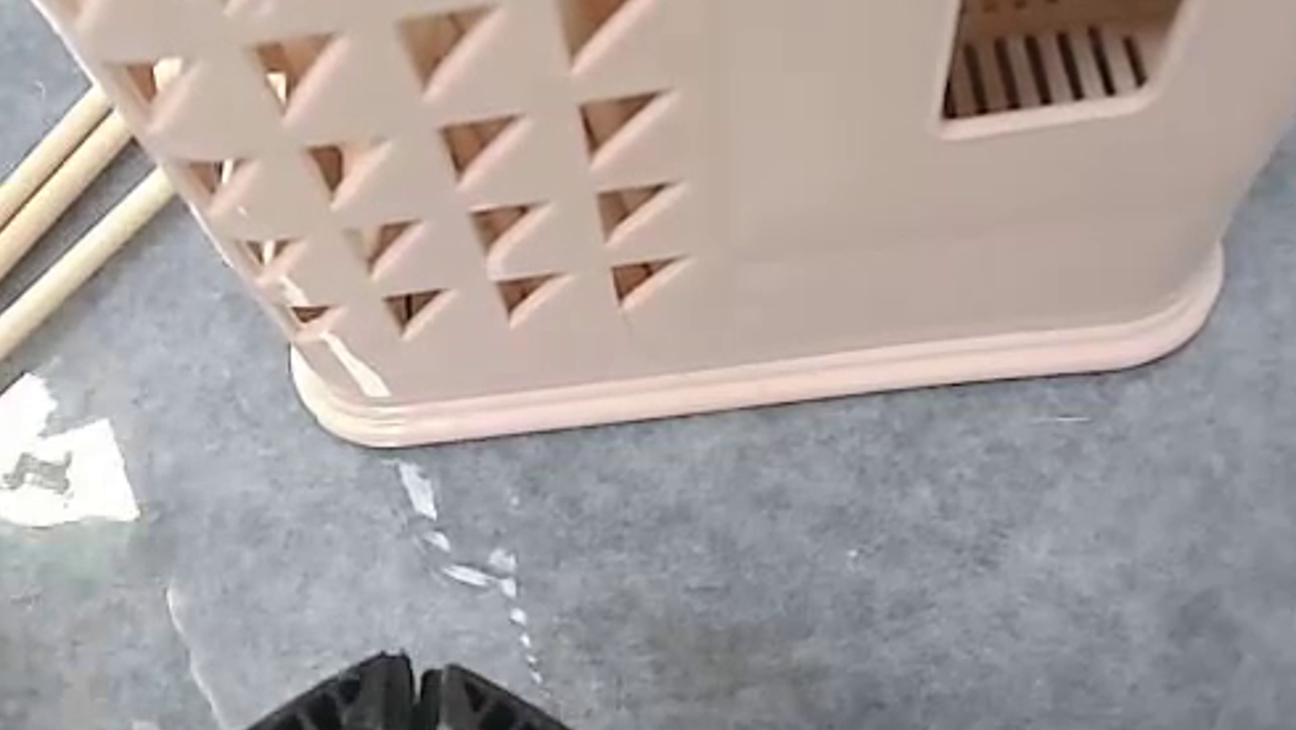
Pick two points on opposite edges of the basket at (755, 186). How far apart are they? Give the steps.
Physical size: about 13.0 cm
Edge pixels: (154, 156), (1268, 156)
Apparent size = 1268 - 154 = 1114 px
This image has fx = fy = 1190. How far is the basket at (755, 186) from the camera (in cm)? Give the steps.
Distance from the camera = focal length * physical size / apparent size = 1190 * 13.0 / 1114 = 13.9 cm
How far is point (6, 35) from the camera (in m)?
0.260
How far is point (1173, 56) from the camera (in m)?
0.127
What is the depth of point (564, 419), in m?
0.190
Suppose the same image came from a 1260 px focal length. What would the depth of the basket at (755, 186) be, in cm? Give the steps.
Distance from the camera = focal length * physical size / apparent size = 1260 * 13.0 / 1114 = 14.7 cm
